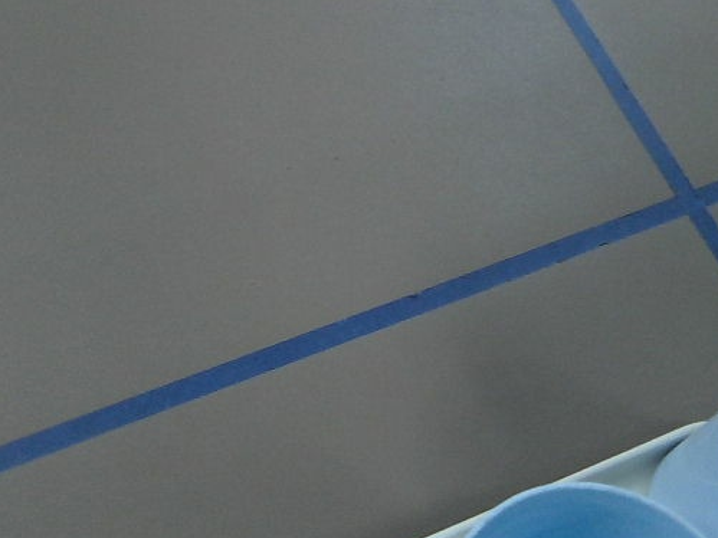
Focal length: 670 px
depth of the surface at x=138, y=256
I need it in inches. Estimated at 11.4 in.
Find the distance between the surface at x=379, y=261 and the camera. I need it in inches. The depth is 11.3 in.
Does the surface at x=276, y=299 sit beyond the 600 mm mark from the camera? nope
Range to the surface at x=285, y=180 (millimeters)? The camera is 305 mm from the surface at x=285, y=180.
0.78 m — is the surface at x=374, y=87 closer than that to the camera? yep
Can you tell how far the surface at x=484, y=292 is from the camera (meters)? The camera is 0.281 m from the surface at x=484, y=292.
